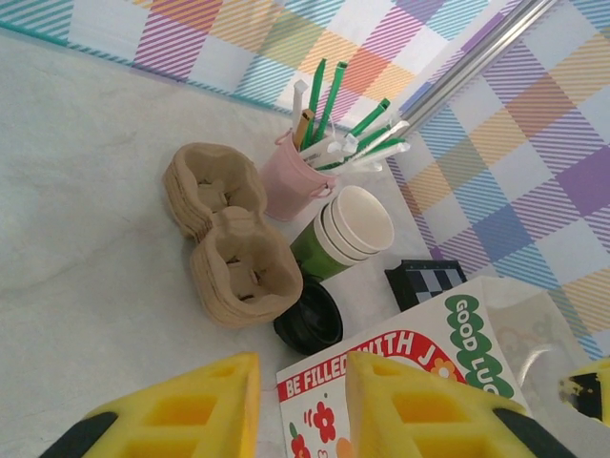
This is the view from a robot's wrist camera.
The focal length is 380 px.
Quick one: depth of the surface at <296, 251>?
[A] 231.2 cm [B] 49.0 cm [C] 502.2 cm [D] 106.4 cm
B
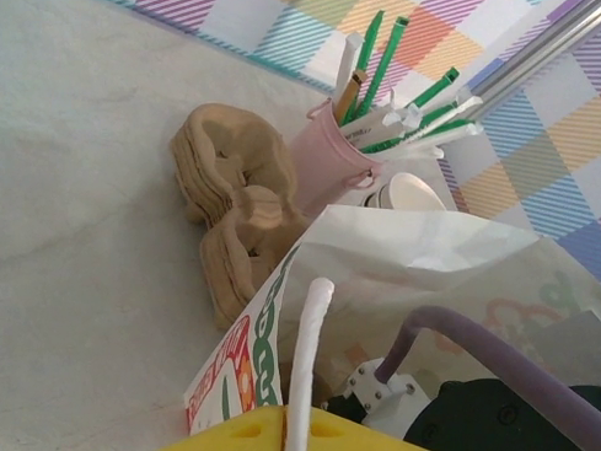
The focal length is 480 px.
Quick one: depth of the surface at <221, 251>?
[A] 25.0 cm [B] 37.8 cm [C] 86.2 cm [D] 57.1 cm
B
